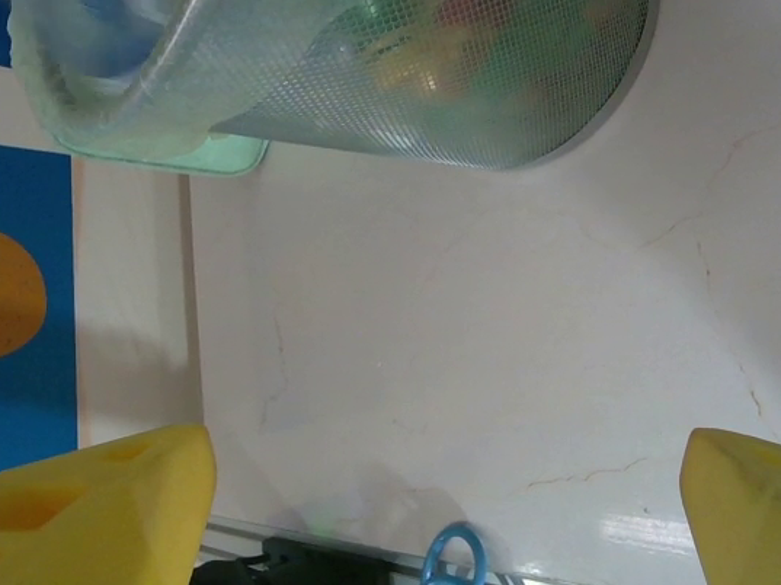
Which one, up or down in the camera frame, makes the tool point straight at the blue carabiner at pixel 451,569?
Down.
Shift needed to aim at the bin at pixel 458,61, excluding any forward motion?
Right 0.5 centimeters, up 3.1 centimeters.
how far sideways is the blue carabiner at pixel 451,569 from the tool tip
Right 0.5 centimeters.
how much further does the gripper need to advance to be level with the blue carabiner at pixel 451,569
About 22.3 centimeters.
In the direction the fingers point, how far is the bin at pixel 458,61 ahead of the jaws?
About 21.2 centimeters.
